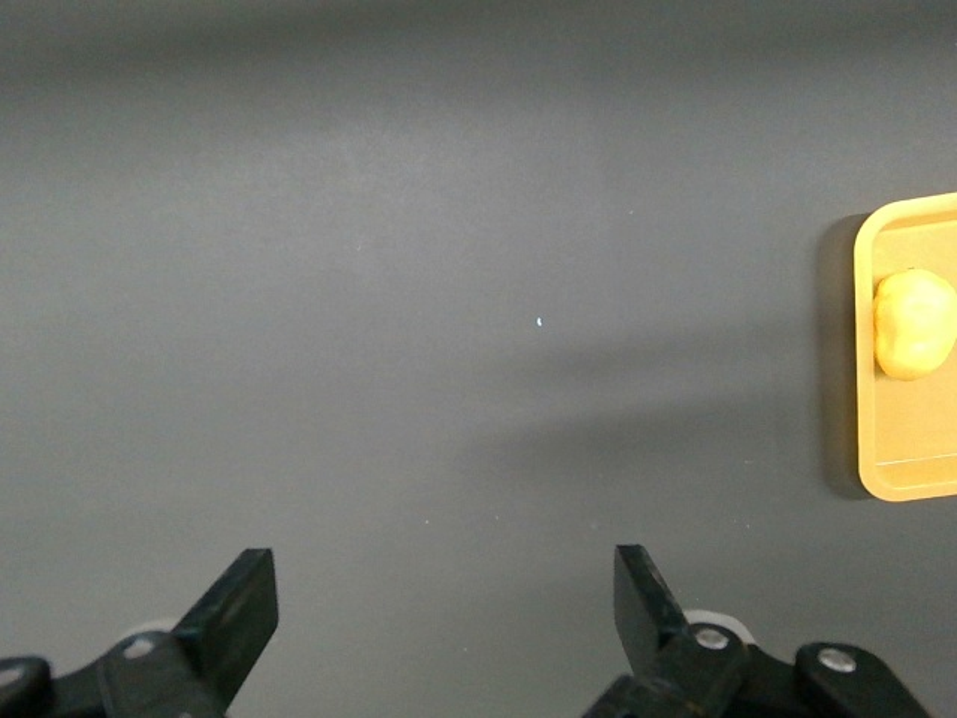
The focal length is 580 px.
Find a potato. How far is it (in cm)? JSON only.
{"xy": [915, 322], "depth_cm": 45.4}
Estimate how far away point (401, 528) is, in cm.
55.6
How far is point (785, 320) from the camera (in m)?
0.510
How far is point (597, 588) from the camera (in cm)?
56.4
